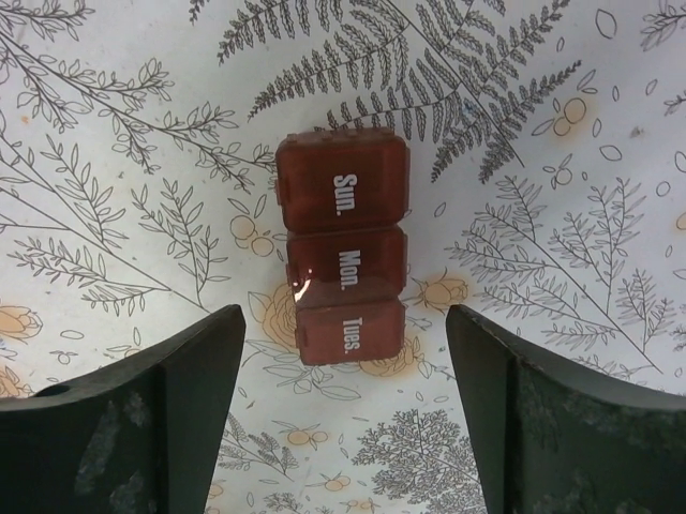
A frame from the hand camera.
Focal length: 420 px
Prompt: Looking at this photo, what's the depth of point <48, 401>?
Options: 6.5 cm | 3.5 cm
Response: 6.5 cm

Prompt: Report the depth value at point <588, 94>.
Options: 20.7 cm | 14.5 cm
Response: 14.5 cm

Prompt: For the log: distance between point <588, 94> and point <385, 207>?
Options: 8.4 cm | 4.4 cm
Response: 8.4 cm

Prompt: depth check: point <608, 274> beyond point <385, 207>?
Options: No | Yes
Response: Yes

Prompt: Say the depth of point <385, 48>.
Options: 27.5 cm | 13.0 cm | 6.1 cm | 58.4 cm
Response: 13.0 cm

